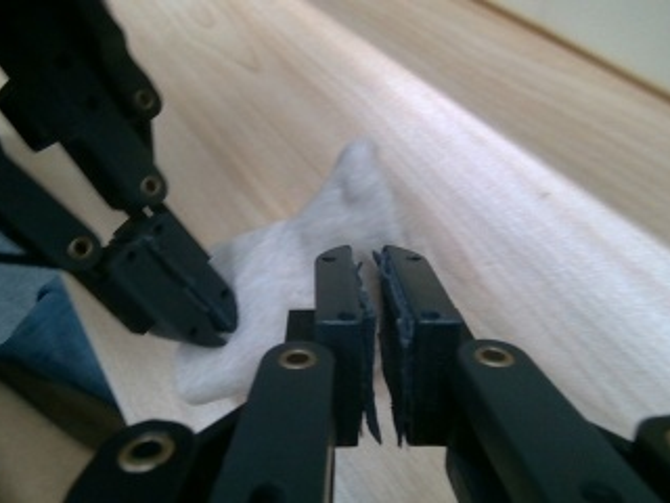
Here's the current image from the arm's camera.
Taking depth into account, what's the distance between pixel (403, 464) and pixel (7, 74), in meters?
It comes to 0.142 m.
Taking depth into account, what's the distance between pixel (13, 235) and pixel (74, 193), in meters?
It comes to 0.131 m.
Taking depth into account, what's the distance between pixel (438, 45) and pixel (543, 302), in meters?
It comes to 0.118 m.
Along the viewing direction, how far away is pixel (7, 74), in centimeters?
Estimated at 10.2 cm.
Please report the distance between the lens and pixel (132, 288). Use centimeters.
About 11.1 cm.
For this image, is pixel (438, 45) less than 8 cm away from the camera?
Nope.
